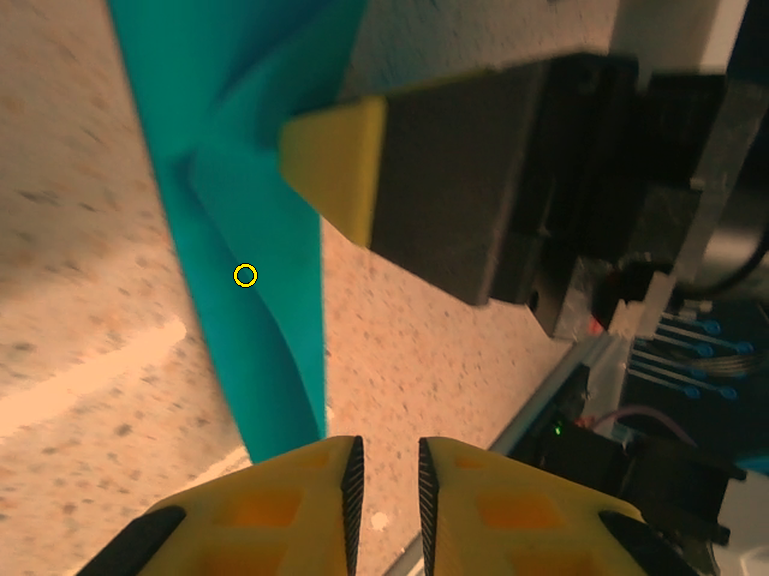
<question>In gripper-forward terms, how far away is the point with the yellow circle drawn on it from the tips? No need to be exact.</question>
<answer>6 cm</answer>
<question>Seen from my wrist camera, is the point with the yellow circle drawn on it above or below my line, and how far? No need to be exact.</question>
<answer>up by 1 cm</answer>
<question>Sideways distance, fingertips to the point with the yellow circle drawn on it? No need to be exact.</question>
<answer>left by 5 cm</answer>
